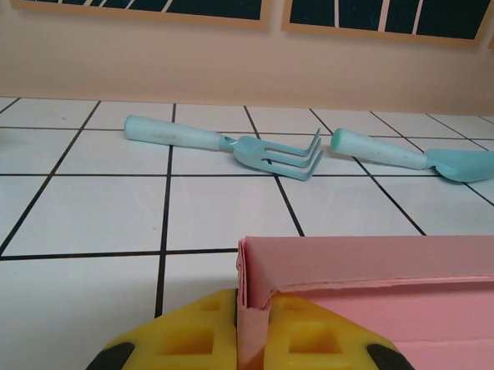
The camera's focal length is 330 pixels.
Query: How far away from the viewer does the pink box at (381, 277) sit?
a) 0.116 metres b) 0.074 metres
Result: b
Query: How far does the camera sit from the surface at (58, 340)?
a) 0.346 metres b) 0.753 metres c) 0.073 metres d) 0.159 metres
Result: d
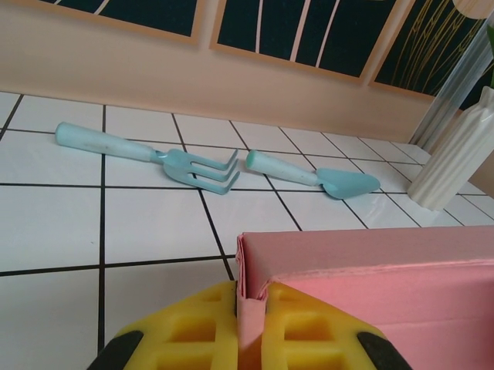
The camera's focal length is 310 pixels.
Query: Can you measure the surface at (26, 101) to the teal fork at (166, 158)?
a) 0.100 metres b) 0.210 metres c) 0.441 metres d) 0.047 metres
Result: b
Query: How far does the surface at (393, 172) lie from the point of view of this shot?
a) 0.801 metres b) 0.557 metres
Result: b
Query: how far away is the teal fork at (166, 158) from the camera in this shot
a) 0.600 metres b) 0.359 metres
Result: b
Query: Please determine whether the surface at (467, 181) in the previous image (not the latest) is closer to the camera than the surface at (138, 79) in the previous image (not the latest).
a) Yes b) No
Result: a
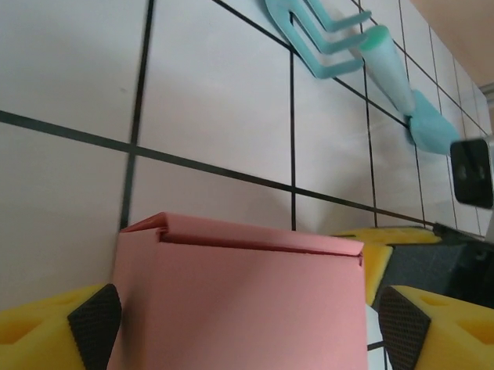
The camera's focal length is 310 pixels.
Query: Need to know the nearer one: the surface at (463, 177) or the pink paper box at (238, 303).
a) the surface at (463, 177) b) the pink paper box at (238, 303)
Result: b
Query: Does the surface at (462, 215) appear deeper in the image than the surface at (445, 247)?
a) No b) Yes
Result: b
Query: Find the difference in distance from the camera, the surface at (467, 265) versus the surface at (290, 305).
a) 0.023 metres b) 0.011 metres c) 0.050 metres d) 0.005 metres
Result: c
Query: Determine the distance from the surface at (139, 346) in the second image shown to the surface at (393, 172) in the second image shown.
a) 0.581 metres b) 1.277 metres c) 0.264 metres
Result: a
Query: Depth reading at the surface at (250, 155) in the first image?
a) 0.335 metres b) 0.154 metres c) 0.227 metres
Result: a
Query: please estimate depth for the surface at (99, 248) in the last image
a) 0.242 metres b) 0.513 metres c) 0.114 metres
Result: c
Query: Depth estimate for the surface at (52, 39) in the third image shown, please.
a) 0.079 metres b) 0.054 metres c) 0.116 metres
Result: c
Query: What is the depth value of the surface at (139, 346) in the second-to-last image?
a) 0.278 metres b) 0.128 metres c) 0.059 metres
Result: c
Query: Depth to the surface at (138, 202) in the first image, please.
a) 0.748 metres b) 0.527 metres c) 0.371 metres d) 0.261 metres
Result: d
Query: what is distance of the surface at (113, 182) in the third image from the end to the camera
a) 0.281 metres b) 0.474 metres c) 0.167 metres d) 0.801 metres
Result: a
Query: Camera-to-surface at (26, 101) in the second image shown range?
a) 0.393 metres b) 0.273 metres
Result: a
